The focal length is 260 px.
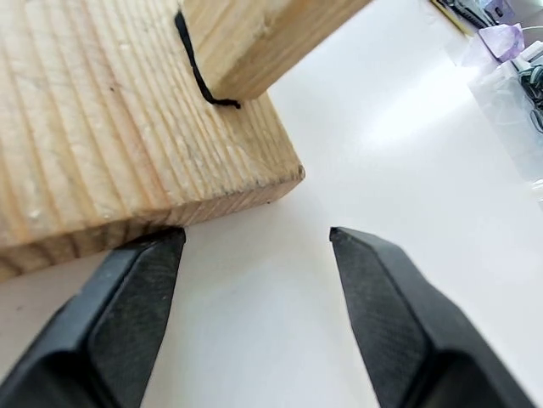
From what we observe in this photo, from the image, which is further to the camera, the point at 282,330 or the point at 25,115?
the point at 282,330

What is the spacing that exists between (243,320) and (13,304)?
0.07 m

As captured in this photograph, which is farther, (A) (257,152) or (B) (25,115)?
(A) (257,152)

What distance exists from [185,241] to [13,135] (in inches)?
2.10

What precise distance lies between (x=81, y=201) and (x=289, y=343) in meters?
0.09

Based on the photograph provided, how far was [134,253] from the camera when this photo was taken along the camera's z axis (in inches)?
2.64

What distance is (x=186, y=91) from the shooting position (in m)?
0.09

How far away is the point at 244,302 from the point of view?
0.10 m

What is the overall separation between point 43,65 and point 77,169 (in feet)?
0.11

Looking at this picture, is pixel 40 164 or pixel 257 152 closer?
pixel 40 164

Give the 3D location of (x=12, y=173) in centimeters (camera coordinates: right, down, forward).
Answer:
(-5.9, -1.1, 5.9)

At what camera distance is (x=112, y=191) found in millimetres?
69

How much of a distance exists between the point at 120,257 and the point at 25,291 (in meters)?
0.03

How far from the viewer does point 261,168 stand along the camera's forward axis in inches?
3.91

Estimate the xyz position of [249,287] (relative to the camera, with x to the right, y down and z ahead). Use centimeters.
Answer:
(-0.6, 2.7, 10.2)

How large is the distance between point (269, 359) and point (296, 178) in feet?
0.23

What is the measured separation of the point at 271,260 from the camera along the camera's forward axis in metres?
0.11

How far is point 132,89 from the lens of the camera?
8.2 cm

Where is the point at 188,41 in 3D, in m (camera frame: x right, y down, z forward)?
(-0.029, -0.067, 0.097)

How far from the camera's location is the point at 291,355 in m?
0.10

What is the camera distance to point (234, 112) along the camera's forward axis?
0.10 metres
